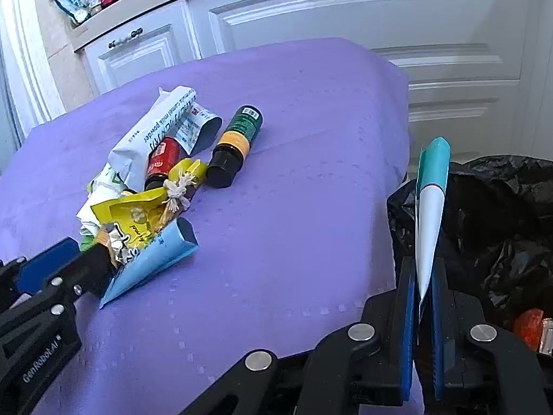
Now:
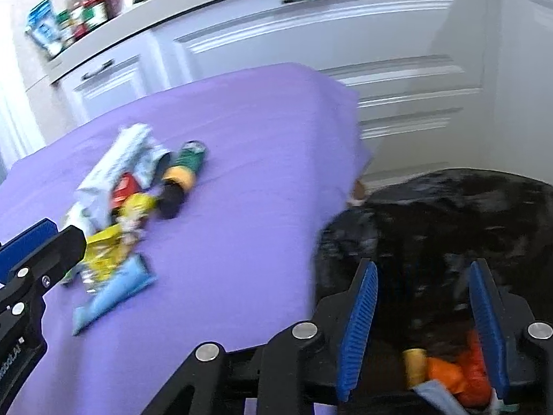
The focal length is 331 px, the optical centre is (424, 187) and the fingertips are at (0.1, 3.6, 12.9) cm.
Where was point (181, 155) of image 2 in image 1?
[237, 120]
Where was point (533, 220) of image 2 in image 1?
out of view
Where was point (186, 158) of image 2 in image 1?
[243, 123]
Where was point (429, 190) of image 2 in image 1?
[487, 172]
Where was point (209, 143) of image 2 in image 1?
[263, 112]
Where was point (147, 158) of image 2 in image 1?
[190, 123]
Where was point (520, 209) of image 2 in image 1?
out of view
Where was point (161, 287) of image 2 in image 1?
[208, 261]
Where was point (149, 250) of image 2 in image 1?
[195, 221]
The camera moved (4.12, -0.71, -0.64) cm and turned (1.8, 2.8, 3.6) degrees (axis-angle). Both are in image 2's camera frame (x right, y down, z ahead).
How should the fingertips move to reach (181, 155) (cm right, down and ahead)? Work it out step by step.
Match in image 1: (237, 120)
Lens distortion: too large to triangulate
Estimated depth ~ 20.8 cm
Right of the camera ~ -19.2 cm
Down from the camera ~ -2.5 cm
Offset = (right, down, depth) - fingertips = (-19.2, -2.5, 20.8) - (0.1, 3.6, 12.9) = (-19.3, -6.1, 7.9) cm
Is that point where the fingertips would close? no
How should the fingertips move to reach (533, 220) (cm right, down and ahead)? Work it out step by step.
Match in image 1: out of view, so can't triangulate
Estimated depth ~ 32.1 cm
Right of the camera ~ 11.0 cm
Down from the camera ~ 3.3 cm
Offset = (right, down, depth) - fingertips = (11.0, 3.3, 32.1) - (0.1, 3.6, 12.9) = (10.9, -0.3, 19.2) cm
Is that point where the fingertips would close? no
